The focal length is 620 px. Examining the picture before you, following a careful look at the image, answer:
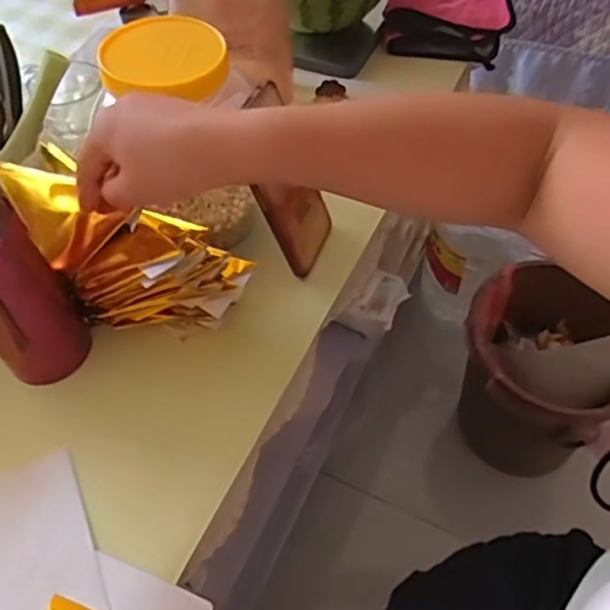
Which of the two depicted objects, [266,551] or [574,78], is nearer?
[266,551]

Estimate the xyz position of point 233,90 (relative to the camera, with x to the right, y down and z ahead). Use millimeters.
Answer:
(-66, -201, 555)

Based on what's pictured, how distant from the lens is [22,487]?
0.46 meters

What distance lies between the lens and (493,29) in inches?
30.35

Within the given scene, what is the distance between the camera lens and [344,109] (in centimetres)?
36.7

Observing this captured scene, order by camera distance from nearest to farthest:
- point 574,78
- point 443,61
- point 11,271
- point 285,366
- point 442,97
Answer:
1. point 442,97
2. point 11,271
3. point 285,366
4. point 443,61
5. point 574,78

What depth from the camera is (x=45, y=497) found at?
0.46 m

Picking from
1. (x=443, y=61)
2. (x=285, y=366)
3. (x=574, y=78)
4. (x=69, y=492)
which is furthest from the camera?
(x=574, y=78)

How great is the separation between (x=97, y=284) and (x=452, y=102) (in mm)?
298

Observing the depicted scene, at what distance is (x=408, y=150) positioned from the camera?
369 millimetres

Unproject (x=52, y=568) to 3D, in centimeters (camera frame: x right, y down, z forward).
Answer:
(-16.9, 17.3, 43.2)

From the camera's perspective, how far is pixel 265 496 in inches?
32.03

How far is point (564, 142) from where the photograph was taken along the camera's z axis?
0.36m

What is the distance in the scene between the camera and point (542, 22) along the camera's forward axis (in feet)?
3.45

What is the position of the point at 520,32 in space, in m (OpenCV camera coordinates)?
(0.394, -0.500, 1.076)

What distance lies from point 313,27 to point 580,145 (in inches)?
18.41

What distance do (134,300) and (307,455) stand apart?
429mm

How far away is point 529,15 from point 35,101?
895 mm

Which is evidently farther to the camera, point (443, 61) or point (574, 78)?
point (574, 78)

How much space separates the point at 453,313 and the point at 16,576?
0.82 m

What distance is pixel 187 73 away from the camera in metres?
0.44

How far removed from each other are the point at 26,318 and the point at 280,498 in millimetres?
480

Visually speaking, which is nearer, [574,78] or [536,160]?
[536,160]
